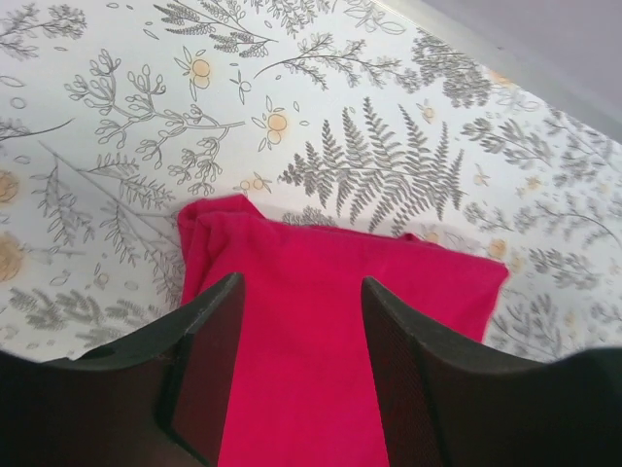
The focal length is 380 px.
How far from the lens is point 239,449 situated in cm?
23.9

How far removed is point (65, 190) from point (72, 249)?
0.114ft

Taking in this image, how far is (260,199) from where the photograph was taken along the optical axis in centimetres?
25.8

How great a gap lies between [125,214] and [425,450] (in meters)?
0.21

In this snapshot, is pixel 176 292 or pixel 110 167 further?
pixel 176 292

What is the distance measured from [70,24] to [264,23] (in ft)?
0.37

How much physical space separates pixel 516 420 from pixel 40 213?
24.6 centimetres

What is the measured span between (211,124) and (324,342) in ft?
0.53

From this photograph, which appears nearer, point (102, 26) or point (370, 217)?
point (102, 26)

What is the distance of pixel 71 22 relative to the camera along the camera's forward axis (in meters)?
0.21

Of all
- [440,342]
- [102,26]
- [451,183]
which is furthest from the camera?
[451,183]

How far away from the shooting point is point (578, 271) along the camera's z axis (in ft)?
1.23

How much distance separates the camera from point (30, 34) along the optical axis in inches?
8.07

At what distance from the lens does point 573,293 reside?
376 millimetres

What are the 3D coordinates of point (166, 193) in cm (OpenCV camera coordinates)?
(-8.5, -2.7, 23.7)

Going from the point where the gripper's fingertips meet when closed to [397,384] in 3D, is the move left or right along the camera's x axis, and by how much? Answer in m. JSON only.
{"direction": "right", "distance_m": 0.024}

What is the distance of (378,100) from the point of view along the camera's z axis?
0.28 m

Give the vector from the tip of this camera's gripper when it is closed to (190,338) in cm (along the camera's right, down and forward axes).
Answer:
(-2.4, 0.4, -6.5)

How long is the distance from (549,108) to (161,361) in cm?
39.4

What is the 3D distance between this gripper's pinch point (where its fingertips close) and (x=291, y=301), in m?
0.10

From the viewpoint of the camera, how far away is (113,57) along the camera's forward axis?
0.720 feet

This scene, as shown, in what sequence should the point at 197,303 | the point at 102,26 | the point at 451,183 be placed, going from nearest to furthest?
the point at 197,303, the point at 102,26, the point at 451,183

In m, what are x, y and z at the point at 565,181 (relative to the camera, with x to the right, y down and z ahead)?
(0.248, -0.053, 0.357)

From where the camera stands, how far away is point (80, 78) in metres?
0.21

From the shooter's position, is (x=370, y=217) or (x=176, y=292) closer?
(x=176, y=292)

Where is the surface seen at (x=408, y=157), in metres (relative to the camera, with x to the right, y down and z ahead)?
(0.081, -0.062, 0.294)

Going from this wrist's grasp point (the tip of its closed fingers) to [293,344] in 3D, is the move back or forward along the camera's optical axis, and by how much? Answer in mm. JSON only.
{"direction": "forward", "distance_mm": 98}
